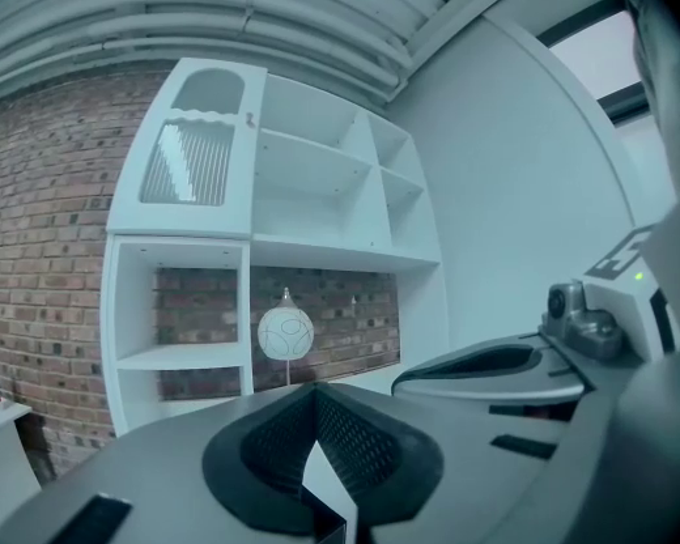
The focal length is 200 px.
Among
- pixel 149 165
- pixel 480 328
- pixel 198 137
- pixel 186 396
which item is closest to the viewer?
pixel 149 165

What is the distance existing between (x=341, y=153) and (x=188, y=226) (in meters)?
0.497

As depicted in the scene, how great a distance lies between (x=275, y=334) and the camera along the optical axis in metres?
0.387

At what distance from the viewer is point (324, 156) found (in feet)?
1.927

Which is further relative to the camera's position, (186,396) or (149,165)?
(186,396)

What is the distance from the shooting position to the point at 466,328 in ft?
2.180

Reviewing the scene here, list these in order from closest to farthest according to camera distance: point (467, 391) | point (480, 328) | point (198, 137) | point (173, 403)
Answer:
point (467, 391), point (198, 137), point (173, 403), point (480, 328)

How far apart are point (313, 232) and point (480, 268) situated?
634 mm

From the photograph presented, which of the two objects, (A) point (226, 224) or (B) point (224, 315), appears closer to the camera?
(A) point (226, 224)

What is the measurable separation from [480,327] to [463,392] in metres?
0.704

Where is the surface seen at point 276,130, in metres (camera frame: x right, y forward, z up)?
(-0.257, 0.739, 0.628)

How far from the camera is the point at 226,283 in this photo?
60.8cm

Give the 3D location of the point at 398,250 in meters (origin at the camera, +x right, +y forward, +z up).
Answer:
(0.184, 0.625, 0.069)

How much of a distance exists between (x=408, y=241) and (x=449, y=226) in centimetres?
18.1

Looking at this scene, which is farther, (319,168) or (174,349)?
(319,168)

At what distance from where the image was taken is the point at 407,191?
0.820m

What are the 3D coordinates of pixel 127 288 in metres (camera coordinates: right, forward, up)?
(-0.437, 0.272, -0.027)

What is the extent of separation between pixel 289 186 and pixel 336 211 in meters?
0.223

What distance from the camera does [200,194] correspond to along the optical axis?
338 millimetres

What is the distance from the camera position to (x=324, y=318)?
78.4 centimetres

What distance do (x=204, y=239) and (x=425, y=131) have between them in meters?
1.335

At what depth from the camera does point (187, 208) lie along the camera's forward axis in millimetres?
315

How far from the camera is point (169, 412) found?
1.194ft
